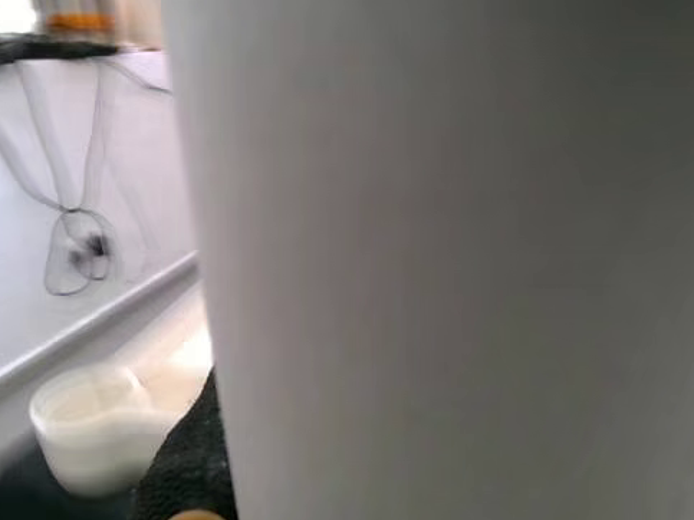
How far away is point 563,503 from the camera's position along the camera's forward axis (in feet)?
0.200

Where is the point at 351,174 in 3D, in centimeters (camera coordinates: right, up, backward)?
(0.0, 0.8, -5.4)

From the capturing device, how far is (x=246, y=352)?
6.2 centimetres

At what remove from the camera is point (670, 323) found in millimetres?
55

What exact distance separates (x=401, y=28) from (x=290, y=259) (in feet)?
0.077

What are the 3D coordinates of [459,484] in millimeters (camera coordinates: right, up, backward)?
(12, -23, -60)

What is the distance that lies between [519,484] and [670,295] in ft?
0.079

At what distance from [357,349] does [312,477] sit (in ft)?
0.059

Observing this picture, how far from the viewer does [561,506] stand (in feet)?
0.200

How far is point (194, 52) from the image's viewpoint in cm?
5.7

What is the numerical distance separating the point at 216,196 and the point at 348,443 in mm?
29

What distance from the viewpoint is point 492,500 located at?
6.1 cm

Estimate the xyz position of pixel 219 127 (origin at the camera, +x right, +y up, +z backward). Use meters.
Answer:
(-0.013, 0.013, -0.057)

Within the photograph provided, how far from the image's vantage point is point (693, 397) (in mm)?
60

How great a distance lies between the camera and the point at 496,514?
62 millimetres

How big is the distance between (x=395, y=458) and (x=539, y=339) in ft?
0.062

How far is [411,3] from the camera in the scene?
0.053m
